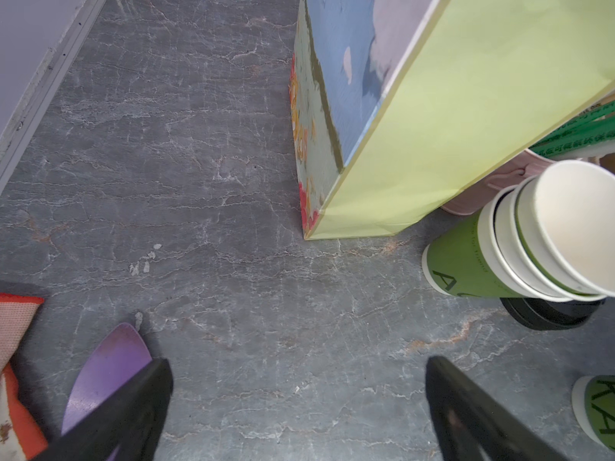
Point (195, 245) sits 26.6 cm from the camera.
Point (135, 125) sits 29.4 cm from the camera.
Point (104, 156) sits 27.6 cm from the camera.
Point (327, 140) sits 17.7 cm from the camera.
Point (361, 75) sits 12.5 cm from the camera.
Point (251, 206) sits 29.1 cm from the camera.
